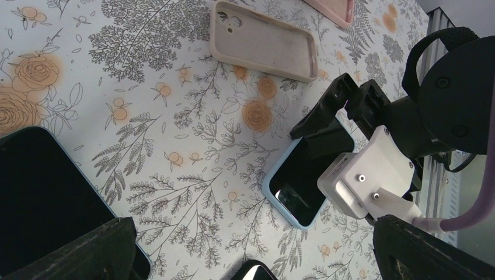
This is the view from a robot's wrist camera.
Query: Left or right: which way must the jaws travel to line up with the dark phone at (40, 193)?
Result: Looks like left.
Query: How far away does the dark phone at (40, 193) sit from the point where this was shot?
Result: Around 0.180 meters.
